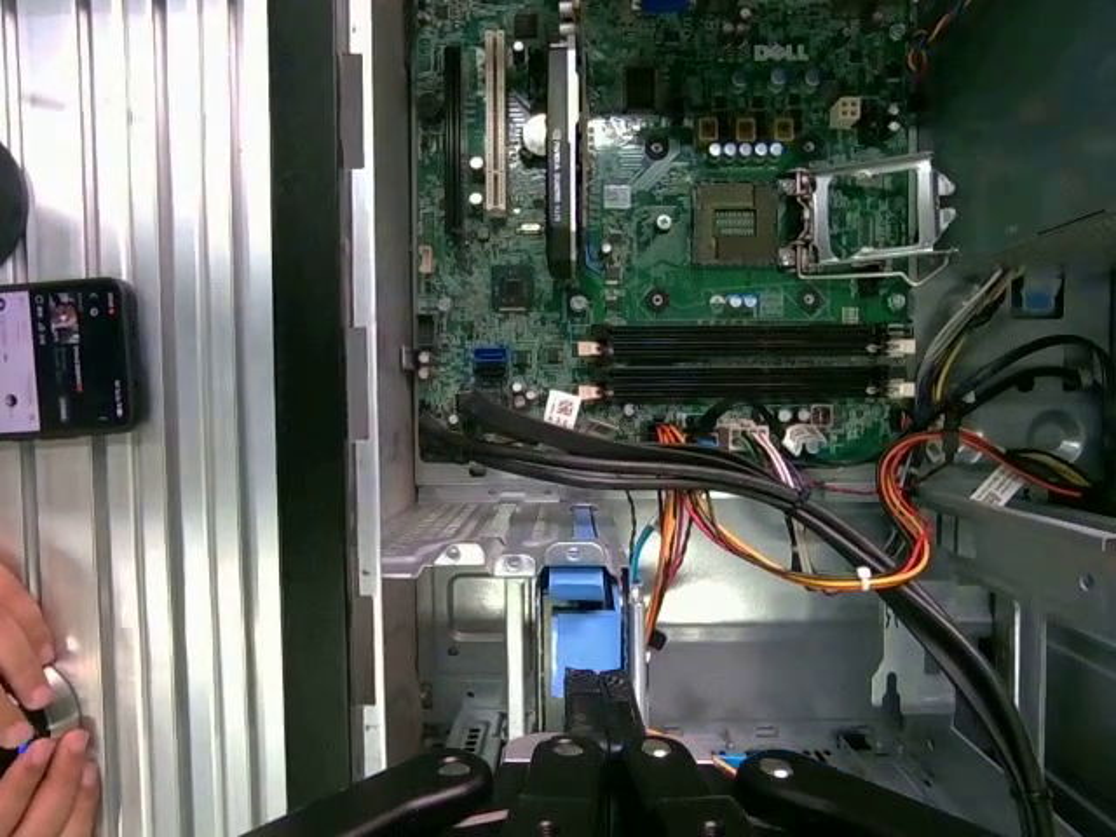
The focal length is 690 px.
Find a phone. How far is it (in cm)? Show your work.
Position in the image: (67, 332)
Edges: (66, 280), (70, 437)
Span in pixels = sqrt((70 - 66)**2 + (437 - 280)**2) = 157 px
Actual span ~ 8.1 cm
Depth = focal length * actual span / span in pixels = 690 * 8.1 / 157 = 35.6 cm
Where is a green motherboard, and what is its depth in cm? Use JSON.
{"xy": [640, 236], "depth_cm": 34.0}
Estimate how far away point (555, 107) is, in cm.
27.1
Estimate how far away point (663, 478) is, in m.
0.277
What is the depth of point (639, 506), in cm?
35.1
